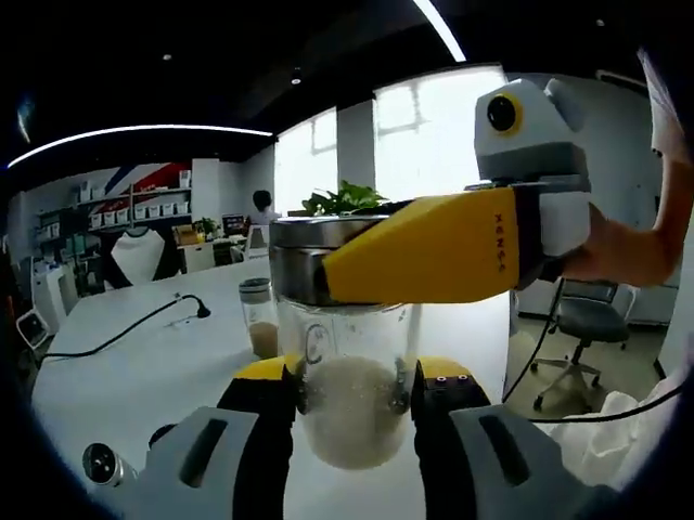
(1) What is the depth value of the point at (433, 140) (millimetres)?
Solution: 2150 millimetres
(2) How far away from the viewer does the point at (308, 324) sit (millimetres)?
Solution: 67 millimetres
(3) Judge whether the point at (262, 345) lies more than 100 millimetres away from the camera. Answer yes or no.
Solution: yes
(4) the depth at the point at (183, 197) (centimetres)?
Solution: 364.2 centimetres
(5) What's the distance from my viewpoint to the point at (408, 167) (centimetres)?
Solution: 239.6 centimetres
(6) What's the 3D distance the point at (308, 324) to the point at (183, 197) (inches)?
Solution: 204.0 inches
